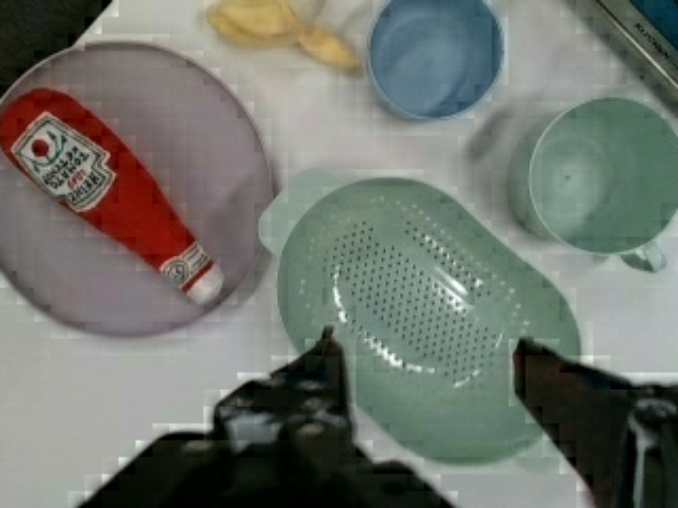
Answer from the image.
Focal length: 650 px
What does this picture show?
Seen from above between dark gripper fingers, a white surface holds a pale green colander, a green cup with a handle, a blue cup or bowl, a yellowish item, and a purple-grey plate with a red ketchup-bottle-shaped object on it.
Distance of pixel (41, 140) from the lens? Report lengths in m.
roughly 0.498 m
